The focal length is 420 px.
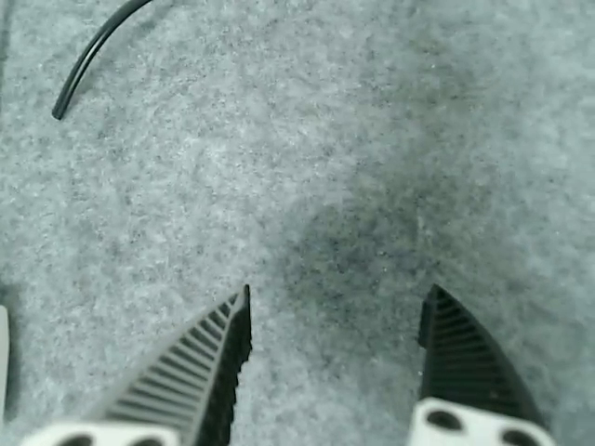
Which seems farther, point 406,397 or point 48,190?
point 48,190

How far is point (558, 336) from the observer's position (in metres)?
0.145

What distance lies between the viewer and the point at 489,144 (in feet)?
0.508

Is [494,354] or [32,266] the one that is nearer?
[494,354]

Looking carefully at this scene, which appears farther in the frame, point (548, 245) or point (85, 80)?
point (85, 80)

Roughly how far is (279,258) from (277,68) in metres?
0.075

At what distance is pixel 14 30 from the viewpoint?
181 mm

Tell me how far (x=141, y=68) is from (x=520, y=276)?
0.165 metres

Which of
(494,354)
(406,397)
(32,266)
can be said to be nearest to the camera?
(494,354)

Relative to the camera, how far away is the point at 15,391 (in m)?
0.162

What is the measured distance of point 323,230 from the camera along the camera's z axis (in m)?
0.156

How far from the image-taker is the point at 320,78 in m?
0.164

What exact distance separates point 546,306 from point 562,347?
15mm

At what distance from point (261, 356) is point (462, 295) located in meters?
0.075

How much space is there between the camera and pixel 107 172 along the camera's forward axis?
0.549 ft

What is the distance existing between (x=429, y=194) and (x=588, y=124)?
63 millimetres

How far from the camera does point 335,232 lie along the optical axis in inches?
6.14

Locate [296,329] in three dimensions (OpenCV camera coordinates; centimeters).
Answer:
(0.0, 3.8, 15.3)

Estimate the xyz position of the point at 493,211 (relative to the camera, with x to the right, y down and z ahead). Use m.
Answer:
(0.071, -0.005, 0.152)

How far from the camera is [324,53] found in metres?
0.165

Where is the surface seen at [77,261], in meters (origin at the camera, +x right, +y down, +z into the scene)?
(-0.085, 0.015, 0.165)

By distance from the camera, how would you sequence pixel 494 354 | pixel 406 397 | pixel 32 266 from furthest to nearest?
pixel 32 266
pixel 406 397
pixel 494 354

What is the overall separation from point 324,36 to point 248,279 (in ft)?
0.326
